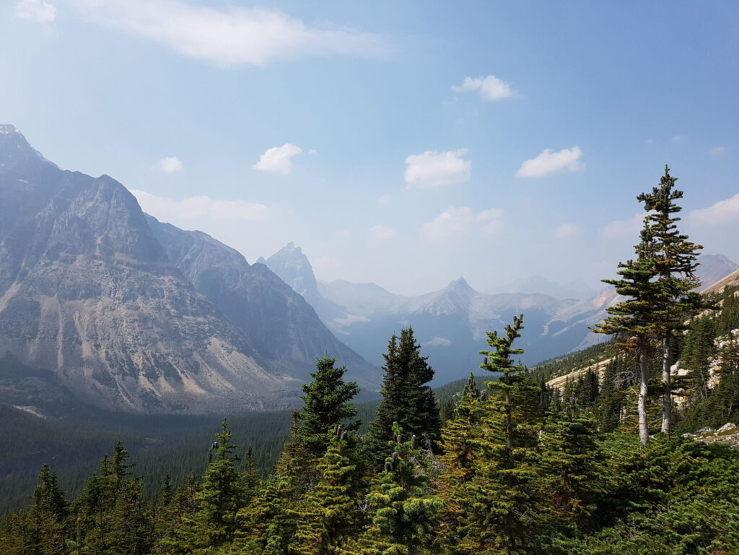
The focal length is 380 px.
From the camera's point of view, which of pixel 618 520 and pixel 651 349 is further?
pixel 651 349

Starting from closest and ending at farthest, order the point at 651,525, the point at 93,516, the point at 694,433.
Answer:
the point at 651,525 → the point at 694,433 → the point at 93,516

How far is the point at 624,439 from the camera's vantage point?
35688 mm

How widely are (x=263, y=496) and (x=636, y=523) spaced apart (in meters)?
22.8

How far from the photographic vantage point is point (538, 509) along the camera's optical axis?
21297 mm

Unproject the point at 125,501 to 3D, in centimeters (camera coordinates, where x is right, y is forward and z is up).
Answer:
(-3570, 5600, -3275)

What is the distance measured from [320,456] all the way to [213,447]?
834 centimetres

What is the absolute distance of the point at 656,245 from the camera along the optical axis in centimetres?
3105

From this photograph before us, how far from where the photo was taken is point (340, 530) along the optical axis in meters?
23.8

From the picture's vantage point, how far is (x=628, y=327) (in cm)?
2847

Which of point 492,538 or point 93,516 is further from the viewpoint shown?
point 93,516

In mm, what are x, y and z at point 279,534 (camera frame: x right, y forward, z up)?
(-5909, 25203, -16873)

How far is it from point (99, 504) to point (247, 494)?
50638 millimetres

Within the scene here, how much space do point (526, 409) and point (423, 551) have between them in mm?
9544

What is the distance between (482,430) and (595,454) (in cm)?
678

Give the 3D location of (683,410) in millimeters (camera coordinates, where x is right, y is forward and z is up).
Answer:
(64694, 79062, -27471)

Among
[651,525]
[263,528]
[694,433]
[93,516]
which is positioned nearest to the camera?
[651,525]

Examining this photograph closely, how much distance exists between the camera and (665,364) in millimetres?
29391

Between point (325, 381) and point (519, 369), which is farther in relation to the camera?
point (325, 381)

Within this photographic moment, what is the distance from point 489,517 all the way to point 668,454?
11.7 meters

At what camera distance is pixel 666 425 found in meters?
28.9

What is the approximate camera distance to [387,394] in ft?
147

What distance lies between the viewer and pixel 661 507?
20219mm
